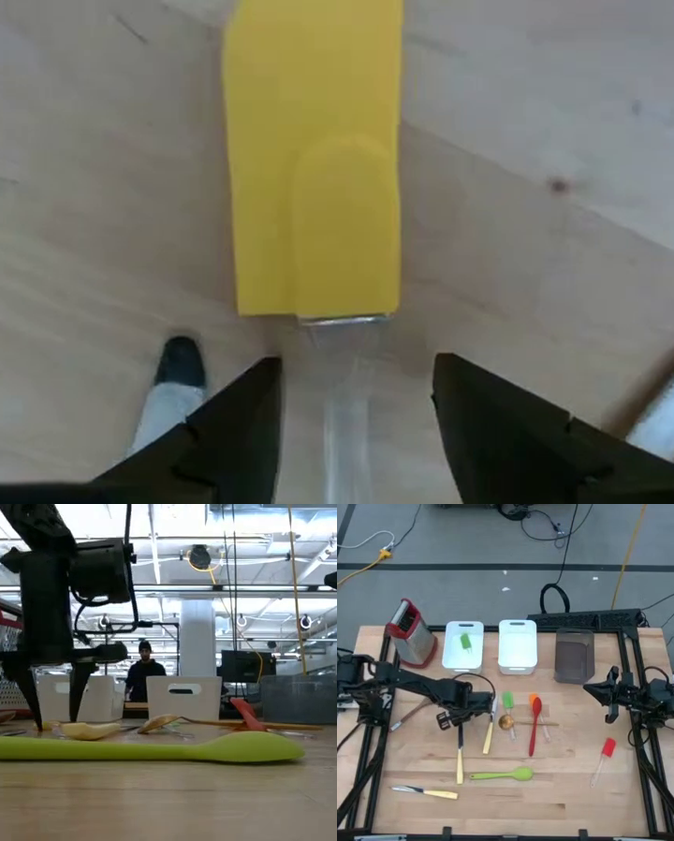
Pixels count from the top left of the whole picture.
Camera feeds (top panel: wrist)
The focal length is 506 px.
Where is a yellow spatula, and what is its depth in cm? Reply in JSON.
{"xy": [314, 156], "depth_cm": 8.8}
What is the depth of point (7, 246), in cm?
9.4
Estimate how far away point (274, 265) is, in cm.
9.4
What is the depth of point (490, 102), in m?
0.095
